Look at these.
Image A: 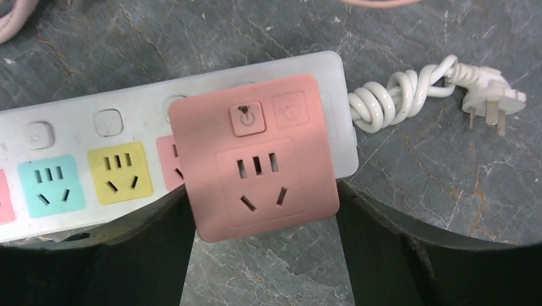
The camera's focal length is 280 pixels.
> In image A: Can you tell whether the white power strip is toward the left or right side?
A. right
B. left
B
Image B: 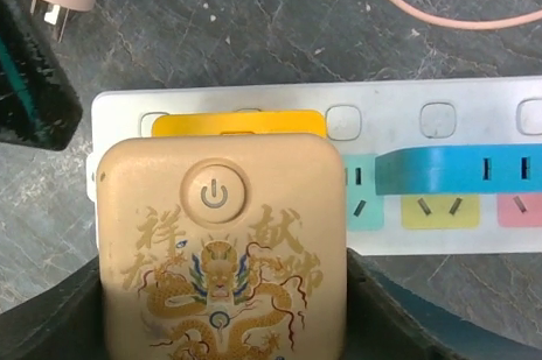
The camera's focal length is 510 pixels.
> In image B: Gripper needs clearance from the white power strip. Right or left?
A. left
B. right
A
